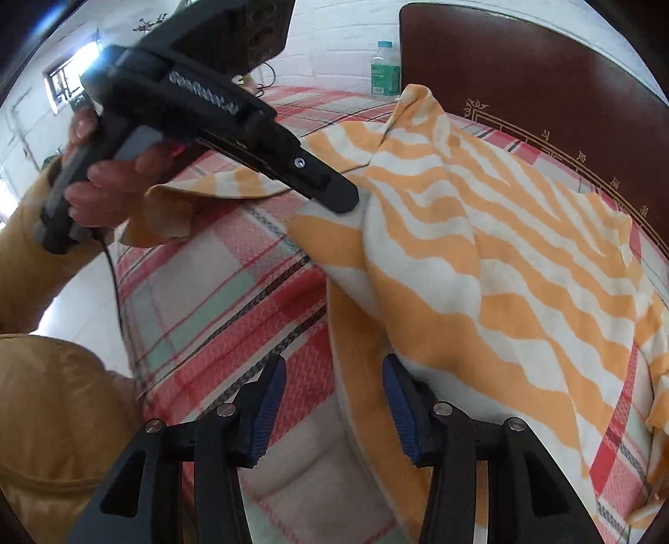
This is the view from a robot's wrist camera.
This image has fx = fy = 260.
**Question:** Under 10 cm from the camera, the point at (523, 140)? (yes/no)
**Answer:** No.

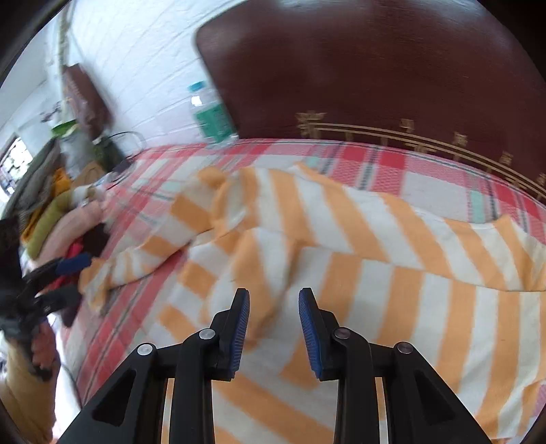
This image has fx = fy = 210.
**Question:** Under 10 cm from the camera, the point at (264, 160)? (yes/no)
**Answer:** No.

